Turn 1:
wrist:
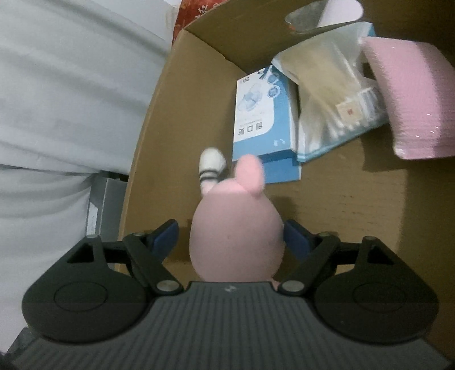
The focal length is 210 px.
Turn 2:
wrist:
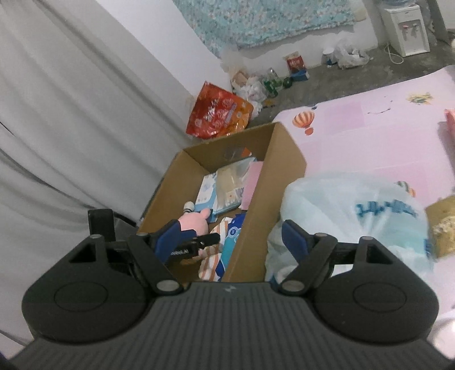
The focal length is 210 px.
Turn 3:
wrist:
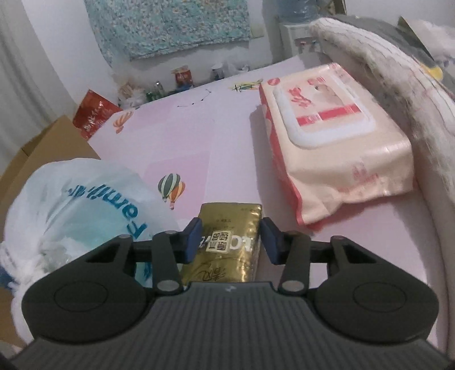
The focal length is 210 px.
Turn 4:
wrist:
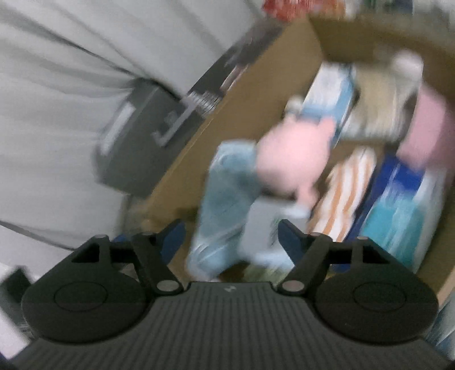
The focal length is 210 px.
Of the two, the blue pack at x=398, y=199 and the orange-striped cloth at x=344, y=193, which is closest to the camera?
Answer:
The blue pack sits closer.
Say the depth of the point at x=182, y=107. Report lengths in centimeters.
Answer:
I'd say 59.7cm.
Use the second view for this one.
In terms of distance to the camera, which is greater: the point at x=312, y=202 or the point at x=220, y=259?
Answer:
The point at x=220, y=259, by depth.
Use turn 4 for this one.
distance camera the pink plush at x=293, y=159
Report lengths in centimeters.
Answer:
22.6cm or so.
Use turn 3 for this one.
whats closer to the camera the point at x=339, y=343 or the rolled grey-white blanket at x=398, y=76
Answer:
The point at x=339, y=343 is closest.
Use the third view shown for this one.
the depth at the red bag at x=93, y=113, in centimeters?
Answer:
I'd estimate 116.8cm.
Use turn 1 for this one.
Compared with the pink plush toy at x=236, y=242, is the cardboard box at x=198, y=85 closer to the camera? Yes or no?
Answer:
no
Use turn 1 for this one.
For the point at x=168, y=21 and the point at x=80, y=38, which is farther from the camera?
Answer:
The point at x=168, y=21 is further away.
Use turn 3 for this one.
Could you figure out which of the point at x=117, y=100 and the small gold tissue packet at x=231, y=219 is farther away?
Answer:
The point at x=117, y=100 is deeper.
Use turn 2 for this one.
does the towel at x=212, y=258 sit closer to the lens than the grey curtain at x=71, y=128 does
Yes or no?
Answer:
yes
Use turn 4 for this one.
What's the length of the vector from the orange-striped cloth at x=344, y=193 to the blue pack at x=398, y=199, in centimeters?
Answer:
Close to 6.2cm.
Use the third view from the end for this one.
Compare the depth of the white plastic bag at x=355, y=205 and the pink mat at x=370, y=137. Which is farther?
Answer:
The pink mat is further.
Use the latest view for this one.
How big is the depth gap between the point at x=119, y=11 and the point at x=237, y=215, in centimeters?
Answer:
40.9cm more distance.
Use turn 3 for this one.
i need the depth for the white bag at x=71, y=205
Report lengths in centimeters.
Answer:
12.6cm, roughly.
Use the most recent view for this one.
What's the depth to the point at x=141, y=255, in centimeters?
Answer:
Around 7.1cm.
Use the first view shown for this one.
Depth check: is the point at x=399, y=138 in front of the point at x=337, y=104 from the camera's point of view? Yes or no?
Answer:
yes
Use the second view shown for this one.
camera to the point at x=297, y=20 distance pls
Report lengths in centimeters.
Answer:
Its depth is about 117.8cm.
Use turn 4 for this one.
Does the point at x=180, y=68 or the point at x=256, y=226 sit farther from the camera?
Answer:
Farther: the point at x=180, y=68
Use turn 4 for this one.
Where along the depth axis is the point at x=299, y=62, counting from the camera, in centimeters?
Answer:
Around 27.4cm.
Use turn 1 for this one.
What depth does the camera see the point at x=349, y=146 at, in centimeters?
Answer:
Close to 15.9cm.
